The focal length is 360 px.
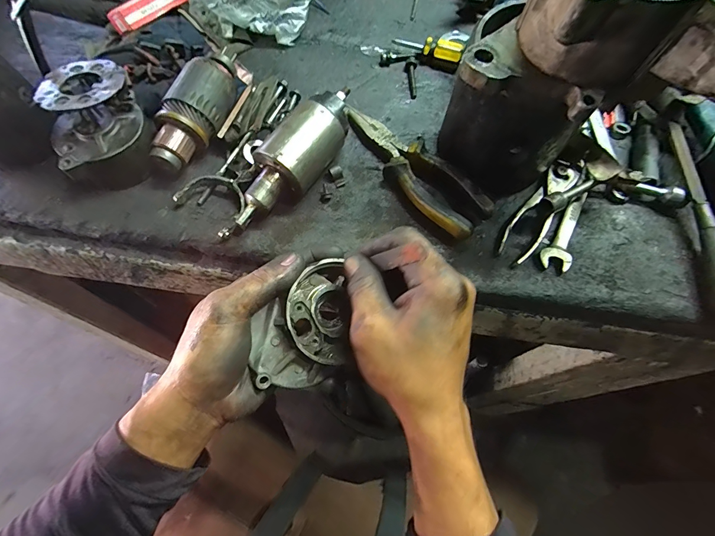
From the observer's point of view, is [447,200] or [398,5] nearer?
[447,200]

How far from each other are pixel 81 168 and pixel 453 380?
35.0 cm

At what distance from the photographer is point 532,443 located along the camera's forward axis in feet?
3.373

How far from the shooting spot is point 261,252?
0.316 meters

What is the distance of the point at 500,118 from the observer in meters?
0.274

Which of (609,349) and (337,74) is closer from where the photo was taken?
(609,349)

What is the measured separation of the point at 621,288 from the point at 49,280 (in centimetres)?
64.8

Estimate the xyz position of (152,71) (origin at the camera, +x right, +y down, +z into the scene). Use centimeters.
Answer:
(-21.3, -20.4, 37.0)

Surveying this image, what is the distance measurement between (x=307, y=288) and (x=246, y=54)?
0.308 metres

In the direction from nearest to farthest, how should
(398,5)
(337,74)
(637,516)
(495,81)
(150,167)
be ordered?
(495,81), (150,167), (337,74), (398,5), (637,516)

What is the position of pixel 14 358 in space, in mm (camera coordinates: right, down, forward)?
(-1052, 278, 1090)

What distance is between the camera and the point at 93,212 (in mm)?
325

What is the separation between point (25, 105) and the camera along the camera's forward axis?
0.326 meters

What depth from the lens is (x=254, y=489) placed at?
0.472 meters

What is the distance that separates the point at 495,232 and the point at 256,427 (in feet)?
1.521

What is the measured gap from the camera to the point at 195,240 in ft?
1.056

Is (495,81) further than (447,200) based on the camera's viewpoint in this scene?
No

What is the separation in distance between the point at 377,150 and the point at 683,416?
3.471 ft

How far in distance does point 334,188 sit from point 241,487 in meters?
0.407

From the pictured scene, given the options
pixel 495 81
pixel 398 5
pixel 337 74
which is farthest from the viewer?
pixel 398 5

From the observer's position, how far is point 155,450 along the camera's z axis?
0.229 meters

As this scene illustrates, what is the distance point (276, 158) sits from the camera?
297 millimetres

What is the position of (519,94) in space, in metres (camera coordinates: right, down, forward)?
(0.112, -0.121, 0.247)
